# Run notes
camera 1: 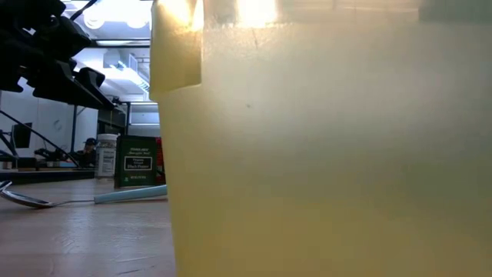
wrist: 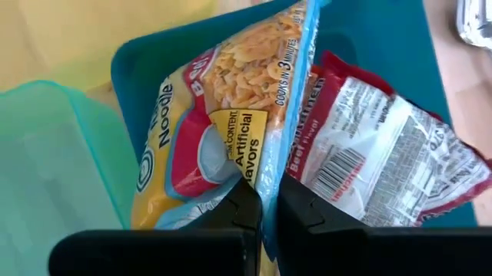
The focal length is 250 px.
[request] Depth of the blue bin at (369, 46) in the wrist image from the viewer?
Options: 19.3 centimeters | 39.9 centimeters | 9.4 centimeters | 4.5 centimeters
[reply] 19.3 centimeters
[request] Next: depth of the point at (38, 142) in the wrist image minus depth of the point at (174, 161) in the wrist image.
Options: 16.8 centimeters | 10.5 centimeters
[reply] 10.5 centimeters
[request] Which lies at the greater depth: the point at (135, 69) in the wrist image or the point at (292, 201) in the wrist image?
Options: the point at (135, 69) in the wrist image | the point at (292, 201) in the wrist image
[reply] the point at (135, 69) in the wrist image
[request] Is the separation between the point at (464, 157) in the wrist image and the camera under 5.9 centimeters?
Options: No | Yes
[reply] No
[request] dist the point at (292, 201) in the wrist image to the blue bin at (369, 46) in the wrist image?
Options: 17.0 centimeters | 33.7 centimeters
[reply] 17.0 centimeters
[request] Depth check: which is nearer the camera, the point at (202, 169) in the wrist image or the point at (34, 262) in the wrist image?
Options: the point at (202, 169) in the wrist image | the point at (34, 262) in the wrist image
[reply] the point at (202, 169) in the wrist image
